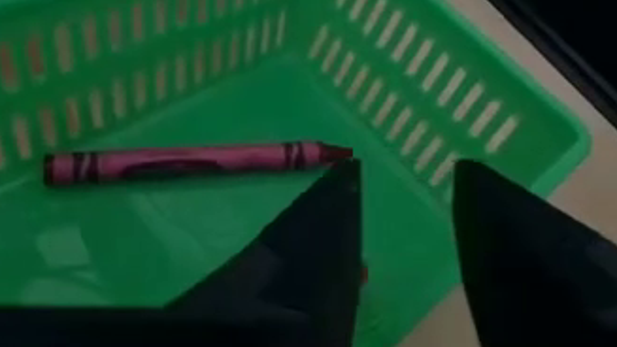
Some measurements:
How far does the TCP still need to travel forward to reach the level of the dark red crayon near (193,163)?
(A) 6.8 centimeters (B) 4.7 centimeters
A
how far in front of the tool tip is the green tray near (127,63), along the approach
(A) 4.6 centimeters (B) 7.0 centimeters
B
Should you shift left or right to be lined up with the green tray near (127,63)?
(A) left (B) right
A
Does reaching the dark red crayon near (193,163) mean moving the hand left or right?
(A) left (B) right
A
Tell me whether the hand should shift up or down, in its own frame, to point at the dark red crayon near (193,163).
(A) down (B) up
A
